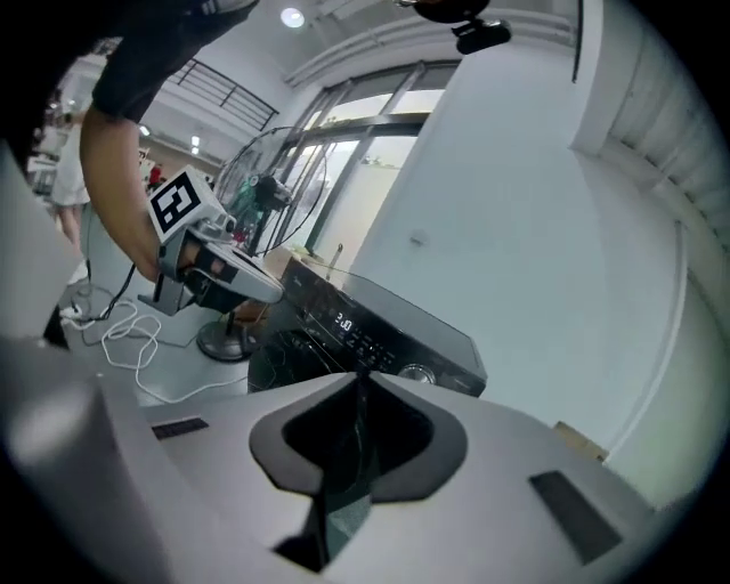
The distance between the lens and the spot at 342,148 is 79.6 inches.
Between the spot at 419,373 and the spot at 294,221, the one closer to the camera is the spot at 419,373.
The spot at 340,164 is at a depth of 78.1 inches.
